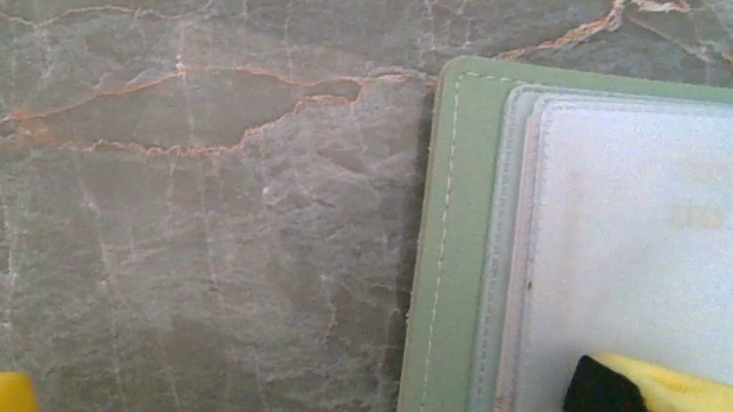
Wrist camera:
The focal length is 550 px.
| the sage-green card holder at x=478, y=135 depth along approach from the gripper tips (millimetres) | 28 |
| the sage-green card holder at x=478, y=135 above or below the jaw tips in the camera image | above |
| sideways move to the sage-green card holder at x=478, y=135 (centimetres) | right: 3.3 |
